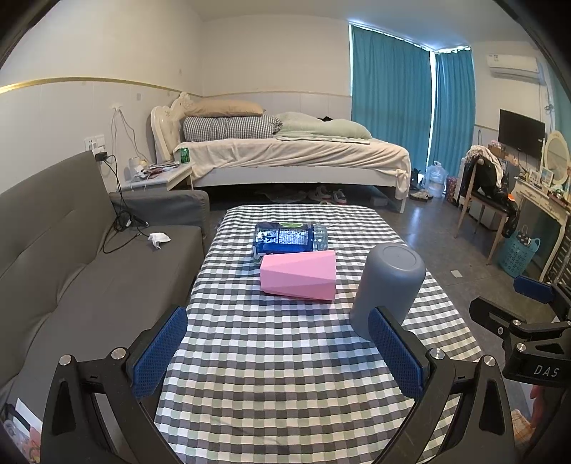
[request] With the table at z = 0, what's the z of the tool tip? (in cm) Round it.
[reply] 12
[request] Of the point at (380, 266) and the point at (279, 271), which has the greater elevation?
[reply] point at (380, 266)
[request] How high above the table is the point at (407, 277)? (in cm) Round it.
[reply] 10
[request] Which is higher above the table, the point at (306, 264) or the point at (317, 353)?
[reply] point at (306, 264)
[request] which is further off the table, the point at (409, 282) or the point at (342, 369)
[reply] point at (409, 282)
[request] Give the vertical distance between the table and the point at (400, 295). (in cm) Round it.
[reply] 8
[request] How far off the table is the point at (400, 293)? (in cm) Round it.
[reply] 8
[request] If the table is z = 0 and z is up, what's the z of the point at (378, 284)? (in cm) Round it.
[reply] 8
